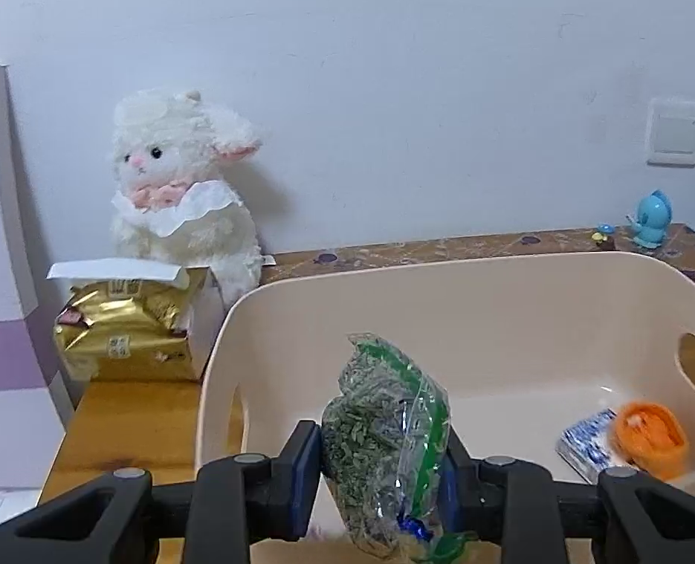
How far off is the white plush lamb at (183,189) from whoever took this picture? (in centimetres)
It's 51.8 cm away.
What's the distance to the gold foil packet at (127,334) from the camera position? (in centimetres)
Approximately 45.4 cm.
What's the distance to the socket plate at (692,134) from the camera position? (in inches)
It's 25.1 in away.
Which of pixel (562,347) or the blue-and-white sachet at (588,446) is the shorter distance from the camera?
The blue-and-white sachet at (588,446), by the look of it.
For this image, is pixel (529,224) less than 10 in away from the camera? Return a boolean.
false
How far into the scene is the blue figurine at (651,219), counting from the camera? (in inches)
It's about 24.0 in away.
